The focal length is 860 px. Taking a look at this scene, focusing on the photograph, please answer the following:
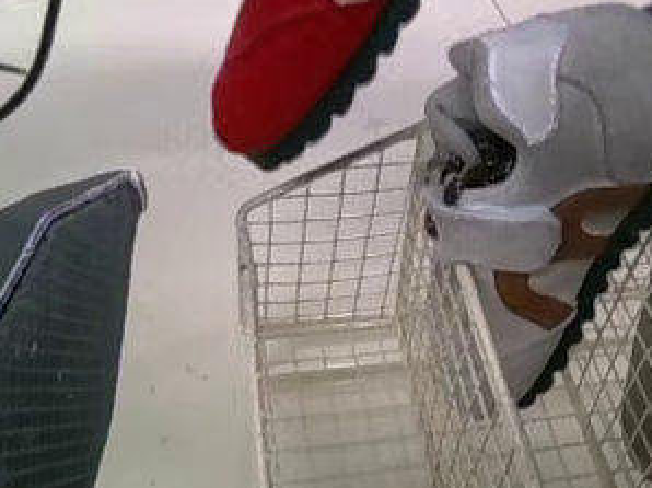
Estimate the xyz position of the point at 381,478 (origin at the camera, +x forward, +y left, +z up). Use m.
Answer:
(0.366, -0.023, -0.096)

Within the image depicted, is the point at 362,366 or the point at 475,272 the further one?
the point at 362,366

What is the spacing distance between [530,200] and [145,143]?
29.4 cm

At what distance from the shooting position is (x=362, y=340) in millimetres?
408

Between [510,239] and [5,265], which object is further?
[510,239]

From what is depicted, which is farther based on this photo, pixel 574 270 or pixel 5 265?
pixel 574 270

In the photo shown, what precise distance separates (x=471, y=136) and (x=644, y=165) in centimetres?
5.8

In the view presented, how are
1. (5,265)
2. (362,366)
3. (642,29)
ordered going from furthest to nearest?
(362,366), (642,29), (5,265)

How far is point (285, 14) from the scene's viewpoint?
0.22 meters

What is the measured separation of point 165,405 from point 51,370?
0.31m

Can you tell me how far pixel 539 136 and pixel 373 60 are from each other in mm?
49

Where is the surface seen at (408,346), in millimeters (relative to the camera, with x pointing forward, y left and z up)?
(405, -38, -47)

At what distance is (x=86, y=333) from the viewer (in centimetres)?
8.6

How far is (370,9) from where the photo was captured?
0.703ft

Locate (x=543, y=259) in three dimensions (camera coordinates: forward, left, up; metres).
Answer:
(0.239, -0.061, -0.004)

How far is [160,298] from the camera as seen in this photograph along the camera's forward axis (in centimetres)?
41.5

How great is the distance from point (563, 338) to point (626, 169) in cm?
7.9

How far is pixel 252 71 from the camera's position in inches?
9.27

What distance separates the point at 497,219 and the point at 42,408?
0.17 meters

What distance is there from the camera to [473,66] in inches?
8.68

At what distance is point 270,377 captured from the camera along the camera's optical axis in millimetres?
393

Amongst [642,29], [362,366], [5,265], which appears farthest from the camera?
[362,366]

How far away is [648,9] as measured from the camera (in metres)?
0.23
